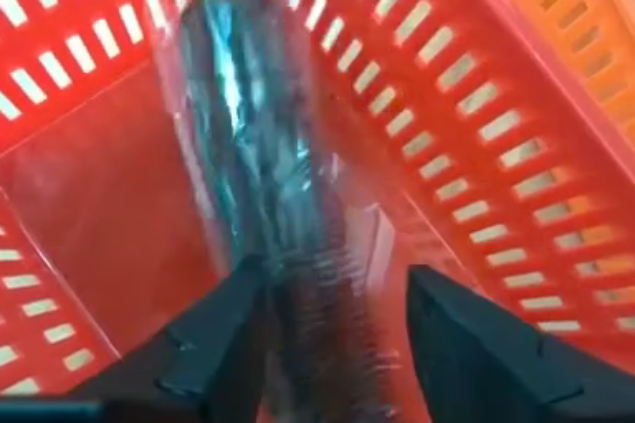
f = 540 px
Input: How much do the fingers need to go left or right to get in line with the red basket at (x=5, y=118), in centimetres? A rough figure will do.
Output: 8 centimetres left.
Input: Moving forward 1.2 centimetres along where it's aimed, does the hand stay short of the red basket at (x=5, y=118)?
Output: Yes.
